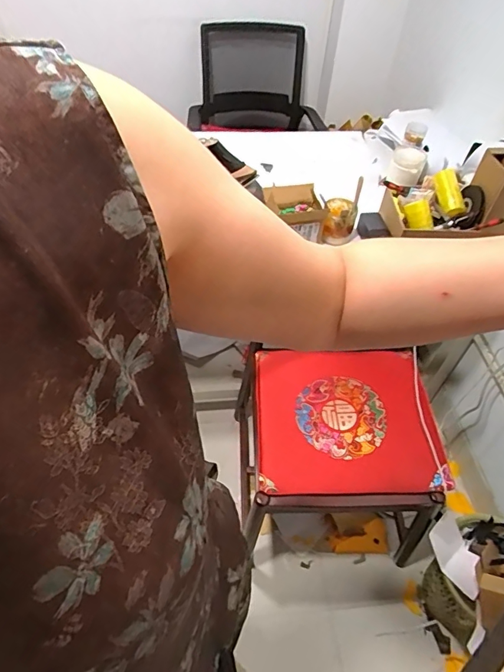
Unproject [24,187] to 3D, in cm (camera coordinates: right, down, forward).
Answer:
(-8.4, -5.5, 16.2)

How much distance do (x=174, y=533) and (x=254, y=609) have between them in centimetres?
119.7

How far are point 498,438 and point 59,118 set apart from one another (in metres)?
1.483

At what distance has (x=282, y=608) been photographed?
1239 millimetres

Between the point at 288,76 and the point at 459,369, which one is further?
the point at 288,76

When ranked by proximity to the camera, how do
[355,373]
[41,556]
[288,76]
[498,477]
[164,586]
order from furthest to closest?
[288,76], [498,477], [355,373], [164,586], [41,556]

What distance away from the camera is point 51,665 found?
0.184 m

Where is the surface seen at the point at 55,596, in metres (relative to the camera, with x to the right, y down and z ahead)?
(-0.077, 0.102, 0.176)

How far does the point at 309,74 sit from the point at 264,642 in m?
2.172

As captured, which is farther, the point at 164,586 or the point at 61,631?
the point at 164,586

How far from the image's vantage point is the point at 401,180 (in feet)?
3.931

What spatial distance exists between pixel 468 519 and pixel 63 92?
131.0cm

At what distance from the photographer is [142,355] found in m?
0.204

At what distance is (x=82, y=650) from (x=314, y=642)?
123.9cm

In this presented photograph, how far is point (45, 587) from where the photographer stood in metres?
0.173

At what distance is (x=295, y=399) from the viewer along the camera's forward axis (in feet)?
3.725

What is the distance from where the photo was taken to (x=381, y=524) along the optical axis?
1.397m

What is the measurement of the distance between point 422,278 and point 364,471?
32.05 inches

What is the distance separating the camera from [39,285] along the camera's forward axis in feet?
0.532

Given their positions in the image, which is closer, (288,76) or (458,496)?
(458,496)

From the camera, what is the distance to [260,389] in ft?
3.766

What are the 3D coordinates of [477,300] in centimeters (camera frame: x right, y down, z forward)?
(15.3, -2.4, 30.1)

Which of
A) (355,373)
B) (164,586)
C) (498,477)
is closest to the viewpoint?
(164,586)
